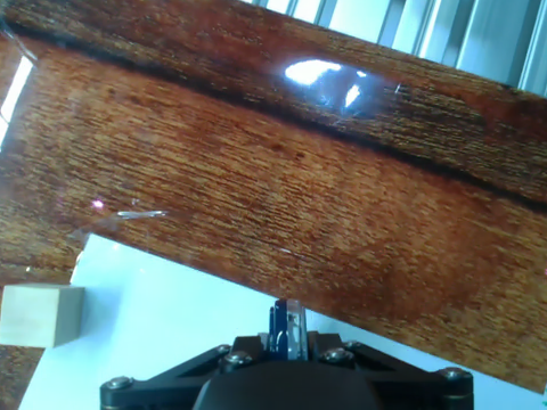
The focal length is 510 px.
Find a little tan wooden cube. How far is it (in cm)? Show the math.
Pixel: (40, 314)
Edge pixels: (38, 346), (43, 284)
Size in pixels = √((43 − 38)² + (346 − 284)²) = 62 px
Real size ≈ 3.1 cm
Depth = focal length × real size / size in pixels = 510 × 3.1 / 62 = 25.5 cm
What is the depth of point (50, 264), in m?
0.30
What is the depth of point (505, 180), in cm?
29.6
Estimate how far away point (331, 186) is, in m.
0.30
